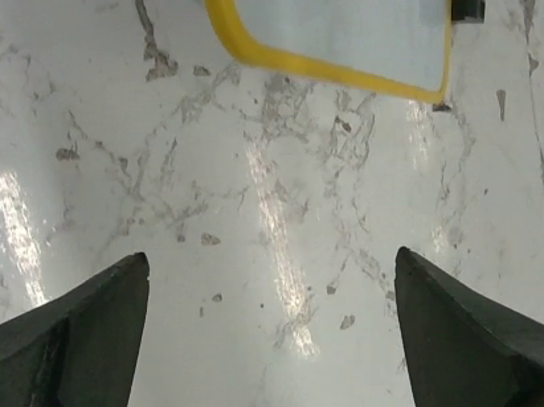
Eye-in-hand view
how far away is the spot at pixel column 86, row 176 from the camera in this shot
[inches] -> 10.2 in.
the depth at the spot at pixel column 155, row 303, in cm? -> 28.0 cm.
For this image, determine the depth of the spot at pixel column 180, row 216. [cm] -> 27.8 cm.
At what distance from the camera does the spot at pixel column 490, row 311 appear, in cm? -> 9.9 cm.
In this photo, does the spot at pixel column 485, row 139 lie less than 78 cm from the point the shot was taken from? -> Yes.
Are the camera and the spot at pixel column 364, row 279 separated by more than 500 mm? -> No.
